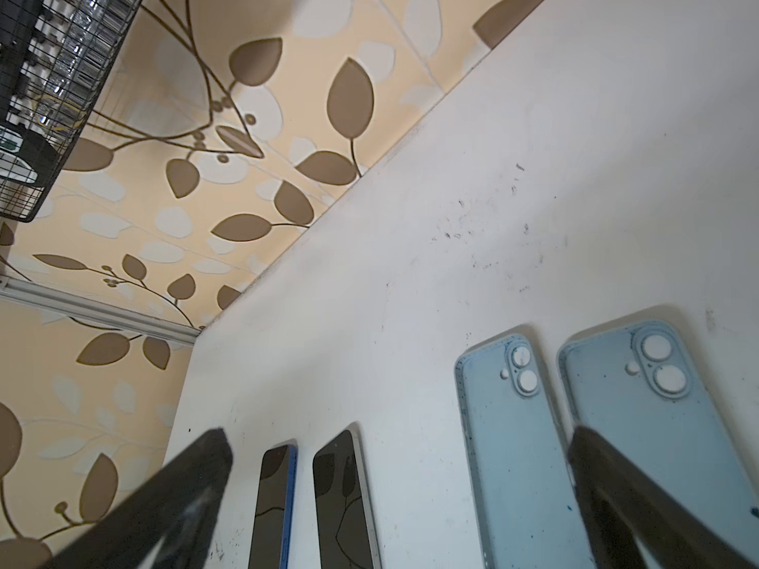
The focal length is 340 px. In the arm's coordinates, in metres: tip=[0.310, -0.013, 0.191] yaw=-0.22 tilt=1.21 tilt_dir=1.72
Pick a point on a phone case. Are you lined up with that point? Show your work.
Phone case: pixel (531, 529)
Where the gripper would land if lowered straight down: (609, 484)
Offset right in the image: about -0.051 m
Offset up in the image: about -0.022 m
Image right, in the arm's axes = (cos(yaw), sin(yaw)) = (cos(-0.22), sin(-0.22)) = (0.976, -0.218)
Image up, in the arm's axes = (-sin(yaw), cos(yaw)) = (0.218, 0.976)
Move = offset right * image right + offset up * image up = -0.051 * (0.976, -0.218) + (-0.022) * (0.218, 0.976) = (-0.055, -0.010) m
Goal = tip + move = (0.310, -0.013) + (-0.055, -0.010) = (0.255, -0.023) m
Distance to move = sqrt((-0.055)^2 + (-0.010)^2) = 0.056 m
Lined up (within 0.02 m)? 0.056 >= 0.02, so no
